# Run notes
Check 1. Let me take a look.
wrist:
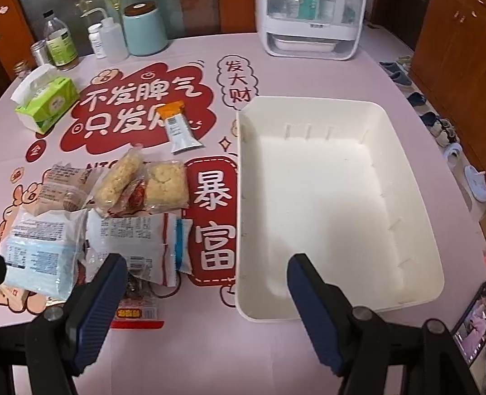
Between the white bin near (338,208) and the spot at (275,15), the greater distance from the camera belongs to the spot at (275,15).
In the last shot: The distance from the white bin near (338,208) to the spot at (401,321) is 199 mm.
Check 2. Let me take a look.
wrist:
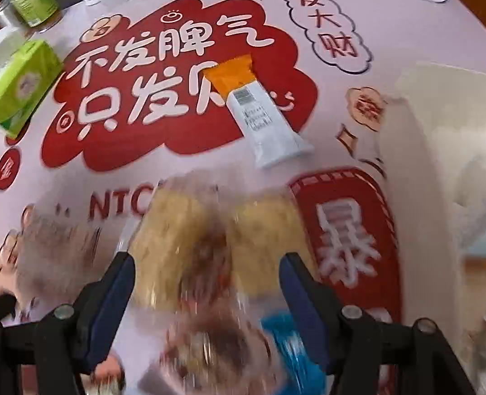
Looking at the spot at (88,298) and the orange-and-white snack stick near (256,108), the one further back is the orange-and-white snack stick near (256,108).
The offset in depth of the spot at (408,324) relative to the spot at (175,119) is -93 mm.
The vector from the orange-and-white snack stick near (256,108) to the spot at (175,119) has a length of 84 mm.
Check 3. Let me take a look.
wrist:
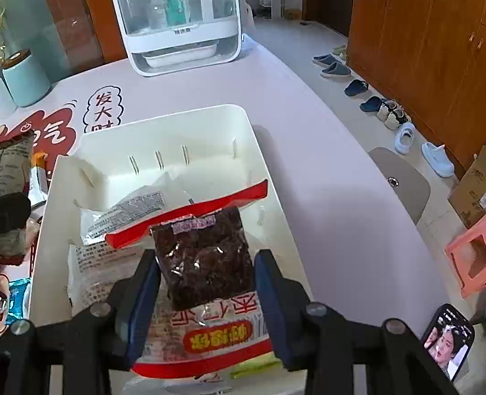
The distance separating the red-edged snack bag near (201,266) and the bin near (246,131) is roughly 245 mm.
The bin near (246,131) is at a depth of 333 mm.
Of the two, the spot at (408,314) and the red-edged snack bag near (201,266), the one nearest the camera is the red-edged snack bag near (201,266).
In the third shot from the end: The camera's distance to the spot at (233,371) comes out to 287 mm.
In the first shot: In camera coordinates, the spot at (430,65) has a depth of 1627 mm.
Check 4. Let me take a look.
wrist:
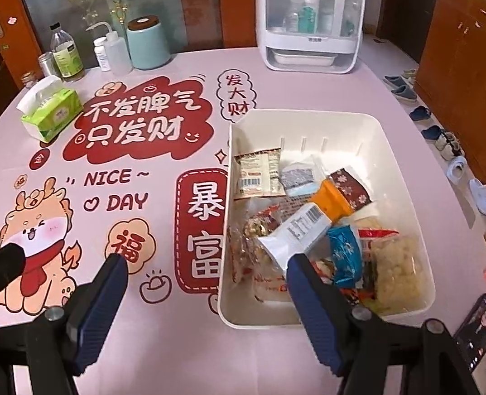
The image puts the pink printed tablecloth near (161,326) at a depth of 318 mm.
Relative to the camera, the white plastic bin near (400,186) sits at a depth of 347 mm.
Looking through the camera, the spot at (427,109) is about 1776 mm away.
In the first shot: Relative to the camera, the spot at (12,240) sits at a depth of 303 mm.
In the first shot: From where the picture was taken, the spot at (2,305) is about 292 mm away.
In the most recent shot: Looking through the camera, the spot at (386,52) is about 2384 mm away.
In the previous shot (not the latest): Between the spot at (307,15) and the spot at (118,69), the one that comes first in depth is the spot at (118,69).
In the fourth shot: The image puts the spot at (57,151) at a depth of 500 mm.
